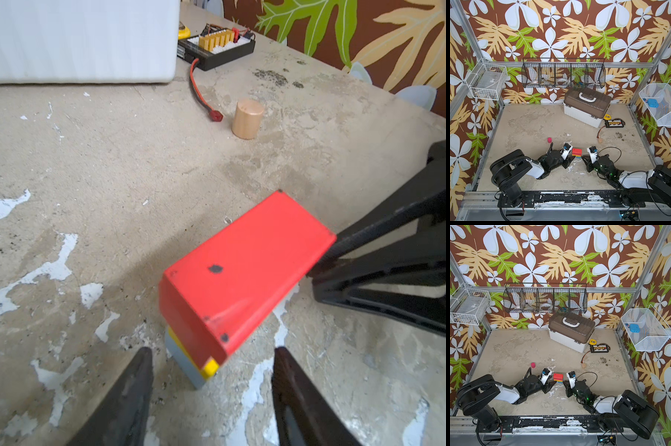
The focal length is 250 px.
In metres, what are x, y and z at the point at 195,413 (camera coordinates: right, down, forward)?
(-0.015, 0.092, 0.130)

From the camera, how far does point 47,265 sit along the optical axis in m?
0.158

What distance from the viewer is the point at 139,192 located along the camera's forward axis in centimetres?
21.0

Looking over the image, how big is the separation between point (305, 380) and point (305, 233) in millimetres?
44

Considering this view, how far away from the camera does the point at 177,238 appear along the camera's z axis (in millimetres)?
190

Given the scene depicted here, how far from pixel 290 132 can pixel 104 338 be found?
28.0 centimetres

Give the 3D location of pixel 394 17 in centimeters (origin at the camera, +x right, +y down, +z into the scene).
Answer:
(29.8, -33.7, 44.7)

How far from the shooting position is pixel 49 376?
12.6 cm

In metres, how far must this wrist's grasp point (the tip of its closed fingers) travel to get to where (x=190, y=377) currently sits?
0.049

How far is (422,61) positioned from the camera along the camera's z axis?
45.6cm

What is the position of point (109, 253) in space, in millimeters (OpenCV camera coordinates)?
(-80, 20, 172)

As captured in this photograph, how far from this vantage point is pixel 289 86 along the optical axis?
1.276 feet

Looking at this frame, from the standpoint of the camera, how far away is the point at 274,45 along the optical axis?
1.611 ft

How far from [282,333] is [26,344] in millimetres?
148

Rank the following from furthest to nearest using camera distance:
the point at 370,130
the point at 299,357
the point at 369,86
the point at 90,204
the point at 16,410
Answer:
the point at 369,86
the point at 370,130
the point at 90,204
the point at 299,357
the point at 16,410

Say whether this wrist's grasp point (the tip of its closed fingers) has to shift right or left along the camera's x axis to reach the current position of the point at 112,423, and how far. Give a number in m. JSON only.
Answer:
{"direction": "left", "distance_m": 0.022}

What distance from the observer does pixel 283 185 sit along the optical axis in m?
0.248

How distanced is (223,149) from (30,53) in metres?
0.215

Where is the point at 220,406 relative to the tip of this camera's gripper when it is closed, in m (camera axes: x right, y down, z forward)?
(0.003, 0.041, 0.039)

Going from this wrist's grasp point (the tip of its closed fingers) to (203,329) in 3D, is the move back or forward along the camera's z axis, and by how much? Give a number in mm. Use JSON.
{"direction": "back", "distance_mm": 24}

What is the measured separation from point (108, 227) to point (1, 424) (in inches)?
4.40

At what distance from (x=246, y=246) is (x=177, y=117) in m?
0.241

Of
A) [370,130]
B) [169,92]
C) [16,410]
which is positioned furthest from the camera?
[370,130]

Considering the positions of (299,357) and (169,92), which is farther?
(169,92)

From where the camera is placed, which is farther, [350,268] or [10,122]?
[10,122]

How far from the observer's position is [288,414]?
0.078 meters

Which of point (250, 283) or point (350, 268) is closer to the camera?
point (250, 283)
